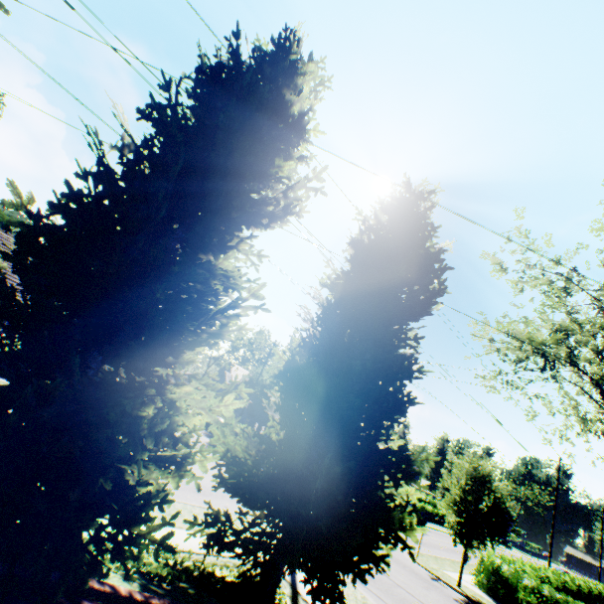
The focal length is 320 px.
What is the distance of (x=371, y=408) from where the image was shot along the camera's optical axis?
7973 millimetres

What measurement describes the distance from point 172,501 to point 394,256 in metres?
8.16

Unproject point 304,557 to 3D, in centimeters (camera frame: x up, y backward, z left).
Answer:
(-483, -592, -5)

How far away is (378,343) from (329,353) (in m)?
1.30

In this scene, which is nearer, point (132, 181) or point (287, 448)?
point (132, 181)

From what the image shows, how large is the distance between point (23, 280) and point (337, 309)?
7.00m

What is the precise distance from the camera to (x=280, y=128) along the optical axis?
6935mm

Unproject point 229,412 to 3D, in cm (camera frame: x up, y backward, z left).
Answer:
(-163, -465, 105)

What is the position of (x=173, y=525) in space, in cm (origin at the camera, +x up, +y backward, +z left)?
(-283, -401, 163)

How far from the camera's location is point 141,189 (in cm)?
503

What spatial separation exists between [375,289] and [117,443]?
688 cm

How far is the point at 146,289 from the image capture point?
442 centimetres

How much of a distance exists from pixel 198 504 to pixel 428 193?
517 inches

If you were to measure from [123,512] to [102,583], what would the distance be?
3.30ft

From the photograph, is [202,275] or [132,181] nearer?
[202,275]

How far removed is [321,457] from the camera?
7889 mm

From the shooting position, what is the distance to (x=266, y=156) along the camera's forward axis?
18.4ft

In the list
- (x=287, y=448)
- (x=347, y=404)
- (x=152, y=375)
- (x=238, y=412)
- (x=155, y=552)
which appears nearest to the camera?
(x=155, y=552)

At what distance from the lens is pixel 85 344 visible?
459cm

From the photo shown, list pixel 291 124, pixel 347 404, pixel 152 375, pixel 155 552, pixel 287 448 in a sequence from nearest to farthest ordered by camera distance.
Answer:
pixel 155 552 → pixel 152 375 → pixel 287 448 → pixel 291 124 → pixel 347 404

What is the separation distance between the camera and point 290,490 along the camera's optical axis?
6822mm

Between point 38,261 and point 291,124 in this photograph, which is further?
point 291,124

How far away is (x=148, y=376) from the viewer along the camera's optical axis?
5004 mm
